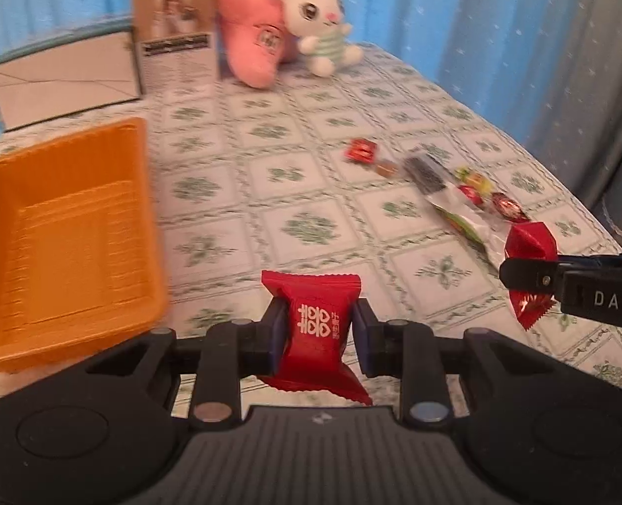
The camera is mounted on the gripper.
From the spot at (479, 308), how far is the spot at (573, 163), in mm? 1113
Which of the two, the spot at (81, 1) or the spot at (156, 184), is further from the camera? spot at (81, 1)
how much further back is the spot at (121, 116) compared to the spot at (479, 308)
Give it in mm. 185
Need to know the nearer one: the spot at (173, 502) or the spot at (573, 163). spot at (173, 502)
The spot at (161, 394) — depth, in mm? 77
What's the as-the-crow-flies distance from the spot at (173, 502) to the spot at (81, 1), in mm? 1018
